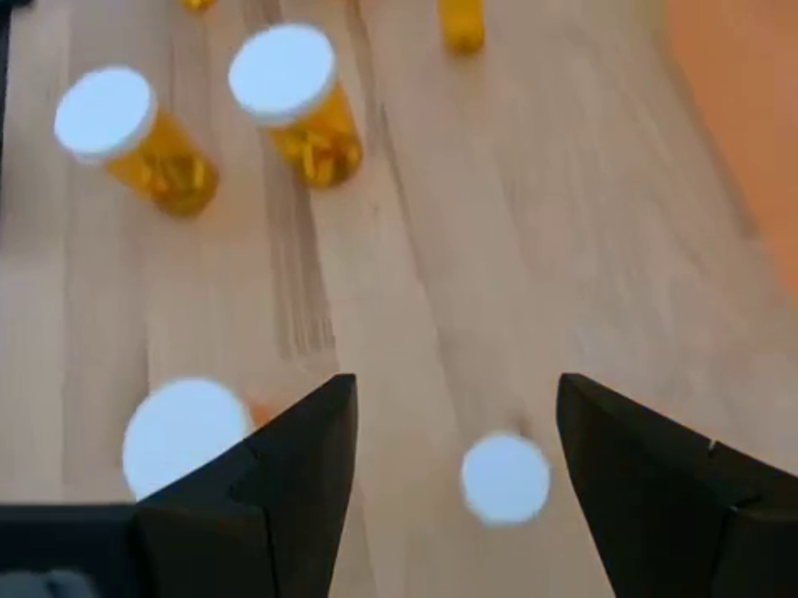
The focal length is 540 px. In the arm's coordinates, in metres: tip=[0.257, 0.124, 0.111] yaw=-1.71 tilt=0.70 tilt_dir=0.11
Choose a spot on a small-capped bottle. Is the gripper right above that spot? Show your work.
Small-capped bottle: at (504, 479)
Where the gripper would land: (492, 435)
Gap right in the picture: about 0.006 m
Gap up in the picture: about -0.016 m
Picture right, in the arm's axes = (cos(yaw), sin(yaw)) = (cos(-1.71), sin(-1.71)) = (-0.139, -0.990)
Picture up, in the arm's axes = (-sin(yaw), cos(yaw)) = (0.990, -0.139)
Move = gap right * picture right + gap up * picture up = 0.006 * (-0.139, -0.990) + (-0.016) * (0.990, -0.139) = (-0.017, -0.004) m
Goal = tip + move = (0.257, 0.124) + (-0.017, -0.004) = (0.240, 0.120) m
Distance to move = sqrt((-0.017)^2 + (-0.004)^2) = 0.017 m
Lined up (within 0.02 m)? 0.017 < 0.02, so yes
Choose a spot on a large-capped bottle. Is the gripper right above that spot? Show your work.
Large-capped bottle: at (187, 436)
Where the gripper would land: (492, 435)
Gap right in the picture: about -0.096 m
Gap up in the picture: about -0.003 m
Picture right, in the arm's axes = (cos(yaw), sin(yaw)) = (cos(-1.71), sin(-1.71)) = (-0.139, -0.990)
Picture up, in the arm's axes = (-sin(yaw), cos(yaw)) = (0.990, -0.139)
Move = gap right * picture right + gap up * picture up = -0.096 * (-0.139, -0.990) + (-0.003) * (0.990, -0.139) = (0.010, 0.095) m
Goal = tip + move = (0.257, 0.124) + (0.010, 0.095) = (0.267, 0.219) m
Distance to move = sqrt(0.010^2 + 0.095^2) = 0.096 m
Lined up (within 0.02 m)? 0.096 >= 0.02, so no
